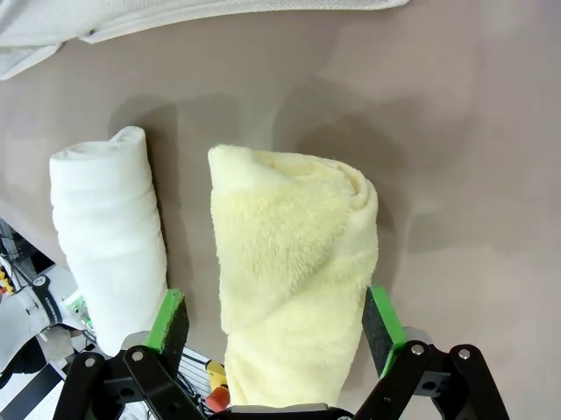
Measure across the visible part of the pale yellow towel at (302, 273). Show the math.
Real size ≈ 7.1 cm
Endpoints: (219, 277), (374, 271)
Apparent size = √((374 − 219)² + (277 − 271)²) = 155 px
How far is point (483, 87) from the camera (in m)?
0.124
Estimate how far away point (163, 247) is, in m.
0.251
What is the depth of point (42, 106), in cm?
29.7
